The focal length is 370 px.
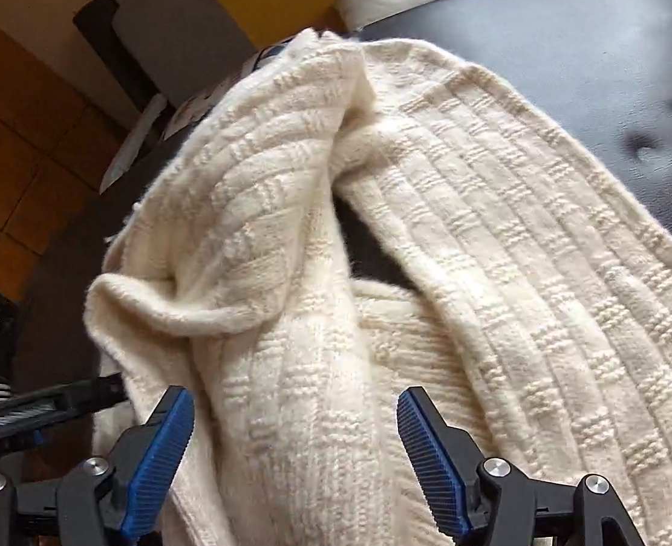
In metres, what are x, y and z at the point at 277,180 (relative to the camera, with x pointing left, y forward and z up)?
(0.027, 0.172, 0.044)

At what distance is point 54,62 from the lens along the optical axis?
1.060 meters

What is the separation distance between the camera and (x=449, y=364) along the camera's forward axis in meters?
0.155

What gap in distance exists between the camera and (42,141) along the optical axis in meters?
1.062

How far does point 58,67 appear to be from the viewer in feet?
3.571

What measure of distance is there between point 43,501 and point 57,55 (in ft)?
5.801

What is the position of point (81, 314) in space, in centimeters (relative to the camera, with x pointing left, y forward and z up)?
(38.2, 46.5, -6.0)

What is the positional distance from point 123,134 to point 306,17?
107.5cm

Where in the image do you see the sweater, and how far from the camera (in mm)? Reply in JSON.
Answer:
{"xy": [415, 254], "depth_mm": 192}

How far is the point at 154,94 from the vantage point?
43.48 inches

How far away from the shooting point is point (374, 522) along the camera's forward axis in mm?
107

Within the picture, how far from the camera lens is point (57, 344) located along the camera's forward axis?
0.485 metres

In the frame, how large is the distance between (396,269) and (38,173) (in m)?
1.483

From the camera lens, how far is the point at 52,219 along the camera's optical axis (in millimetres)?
1088

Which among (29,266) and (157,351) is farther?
(29,266)

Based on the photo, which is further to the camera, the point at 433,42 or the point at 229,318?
the point at 433,42

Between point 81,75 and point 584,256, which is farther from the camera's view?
point 81,75

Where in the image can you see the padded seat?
(657, 49)

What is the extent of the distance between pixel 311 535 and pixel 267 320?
9.1 centimetres
